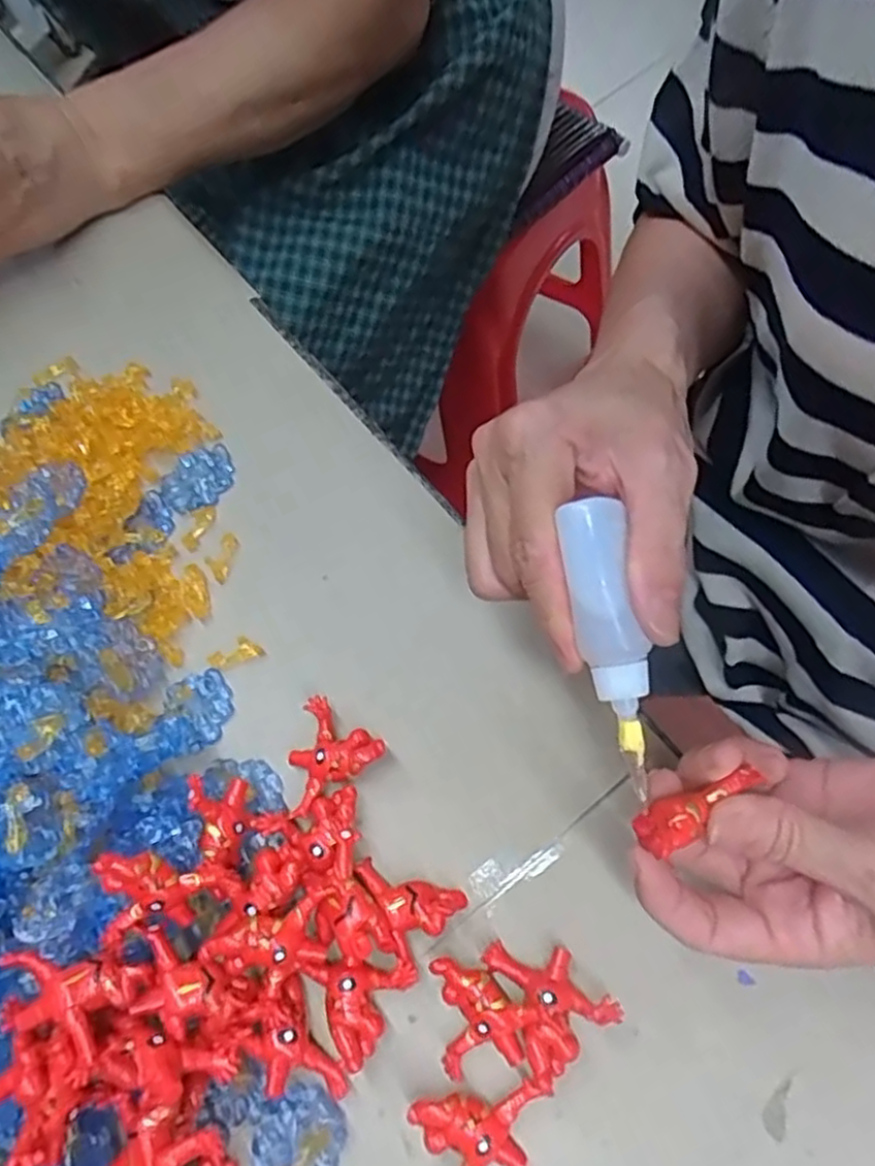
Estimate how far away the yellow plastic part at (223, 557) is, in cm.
34.4
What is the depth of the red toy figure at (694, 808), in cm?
23.0
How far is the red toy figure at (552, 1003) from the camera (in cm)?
26.2
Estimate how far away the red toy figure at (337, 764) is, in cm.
30.2
